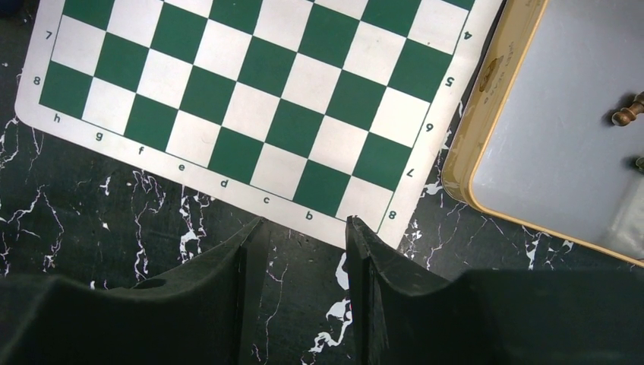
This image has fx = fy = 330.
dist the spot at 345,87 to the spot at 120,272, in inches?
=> roughly 10 inches
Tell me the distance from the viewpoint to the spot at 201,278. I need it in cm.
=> About 8 centimeters.
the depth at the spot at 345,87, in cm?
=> Roughly 25 centimeters.
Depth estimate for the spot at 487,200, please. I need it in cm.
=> The depth is 26 centimeters.
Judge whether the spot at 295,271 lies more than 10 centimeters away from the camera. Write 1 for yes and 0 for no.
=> 1
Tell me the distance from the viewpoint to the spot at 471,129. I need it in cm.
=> Approximately 23 centimeters.
